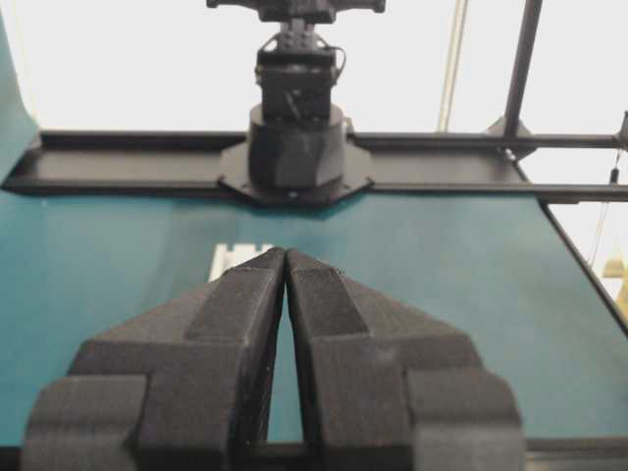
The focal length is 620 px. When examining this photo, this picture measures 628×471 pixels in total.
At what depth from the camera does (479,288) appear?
0.629 metres

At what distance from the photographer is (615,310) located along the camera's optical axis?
0.588 meters

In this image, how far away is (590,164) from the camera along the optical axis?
101.0 centimetres

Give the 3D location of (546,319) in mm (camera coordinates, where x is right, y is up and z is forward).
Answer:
(230, -83, 588)

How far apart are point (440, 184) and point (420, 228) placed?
108 mm

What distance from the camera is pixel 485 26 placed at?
111.3cm

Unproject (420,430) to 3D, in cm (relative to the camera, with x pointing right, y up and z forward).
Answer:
(1.5, -2.5, 7.8)

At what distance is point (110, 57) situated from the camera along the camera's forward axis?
3.632ft

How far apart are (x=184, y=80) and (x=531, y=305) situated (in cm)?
76.5

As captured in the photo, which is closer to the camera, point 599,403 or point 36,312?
point 599,403

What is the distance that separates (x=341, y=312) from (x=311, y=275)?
0.083ft

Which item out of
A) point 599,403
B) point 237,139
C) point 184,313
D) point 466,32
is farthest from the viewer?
point 466,32

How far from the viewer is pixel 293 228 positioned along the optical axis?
0.734m

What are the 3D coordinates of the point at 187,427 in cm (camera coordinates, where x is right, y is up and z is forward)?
(-1.5, -2.6, 8.3)

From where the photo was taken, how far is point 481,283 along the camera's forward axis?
63.8 cm

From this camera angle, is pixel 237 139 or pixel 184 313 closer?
pixel 184 313

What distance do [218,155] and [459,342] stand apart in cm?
84.5

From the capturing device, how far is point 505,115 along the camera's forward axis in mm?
927

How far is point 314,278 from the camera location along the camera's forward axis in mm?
131

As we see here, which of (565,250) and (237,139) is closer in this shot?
(565,250)

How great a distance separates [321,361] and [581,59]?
123.0 cm

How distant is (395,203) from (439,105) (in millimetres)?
481

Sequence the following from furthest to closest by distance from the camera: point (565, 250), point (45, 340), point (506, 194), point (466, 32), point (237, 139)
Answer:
point (466, 32) > point (237, 139) > point (506, 194) > point (565, 250) > point (45, 340)
